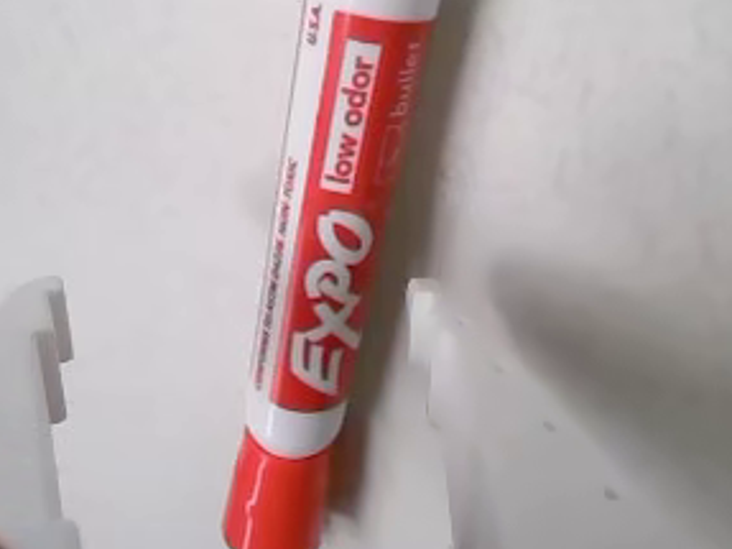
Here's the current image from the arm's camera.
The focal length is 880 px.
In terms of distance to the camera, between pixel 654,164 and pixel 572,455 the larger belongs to pixel 654,164.
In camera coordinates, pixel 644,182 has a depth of 5.0 inches.
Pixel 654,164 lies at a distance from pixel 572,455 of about 1.9 inches.
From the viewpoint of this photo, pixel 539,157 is 5.1 inches away.
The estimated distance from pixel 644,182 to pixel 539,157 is 0.6 inches.
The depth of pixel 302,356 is 5.5 inches.
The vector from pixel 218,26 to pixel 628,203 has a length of 2.8 inches.
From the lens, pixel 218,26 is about 5.6 inches away.
